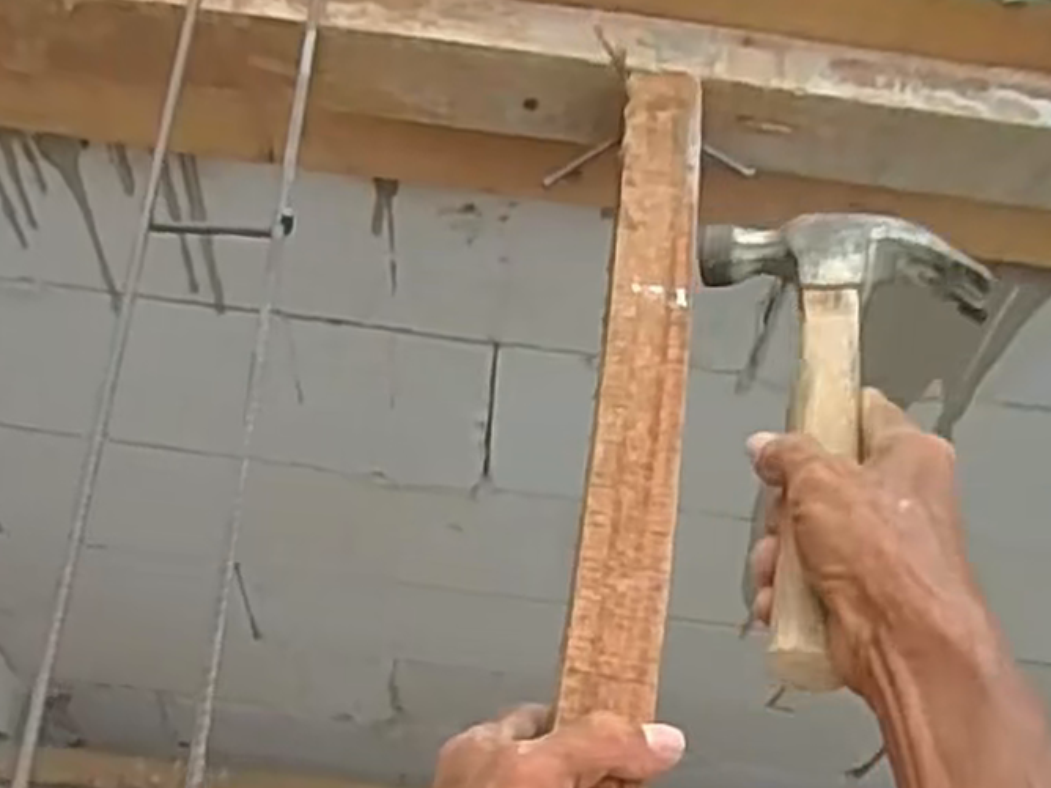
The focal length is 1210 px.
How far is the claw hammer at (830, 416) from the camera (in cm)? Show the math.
Edges: (737, 226), (822, 691)
Actual size across the view ≈ 19.8 cm
Size in the image = sqrt((822 - 737)^2 + (691 - 226)^2) = 473 px
Distance from the camera = focal length * actual size / size in the image = 1210 * 19.8 / 473 = 50.7 cm
